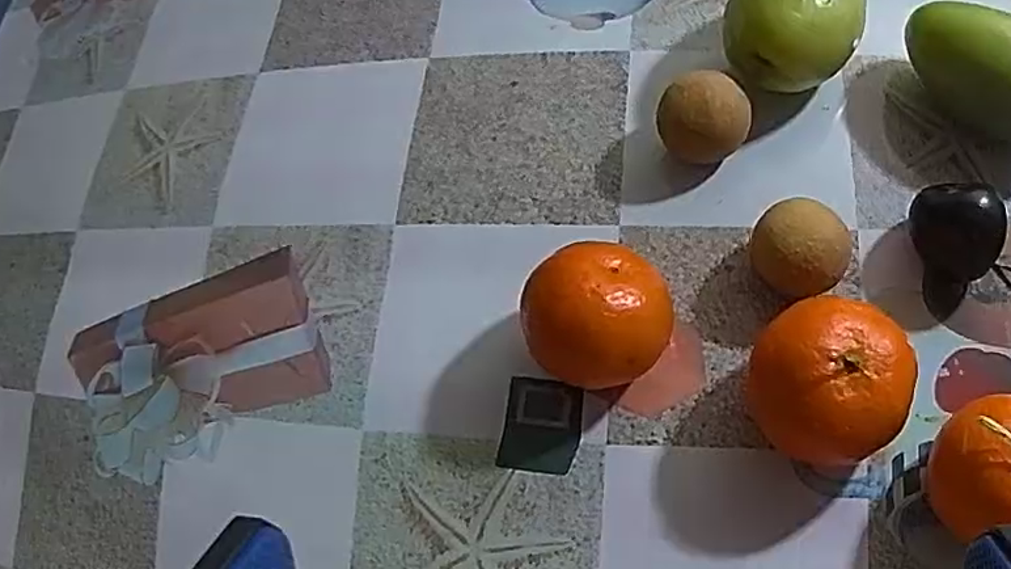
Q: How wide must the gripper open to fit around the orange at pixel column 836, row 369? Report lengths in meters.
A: I'd put it at 0.038 meters.
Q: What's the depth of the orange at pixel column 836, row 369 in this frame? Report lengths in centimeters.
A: Its depth is about 17.1 centimeters.
